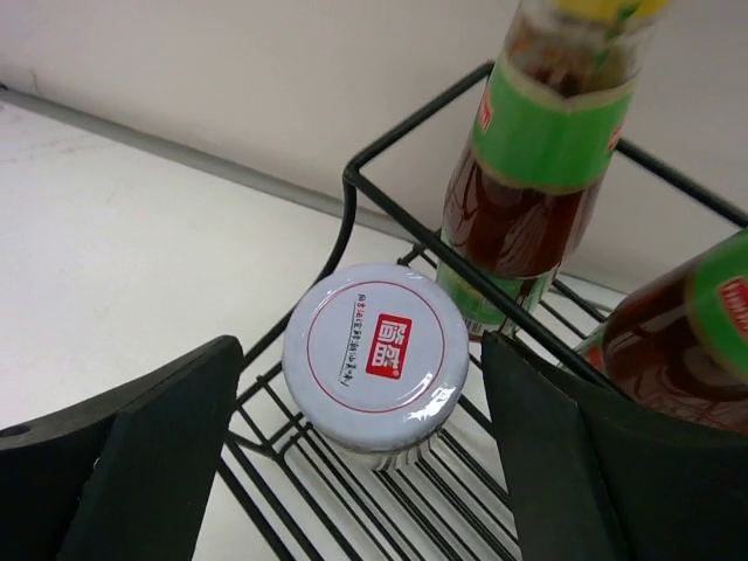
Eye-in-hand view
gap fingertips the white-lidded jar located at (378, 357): 0.7 cm
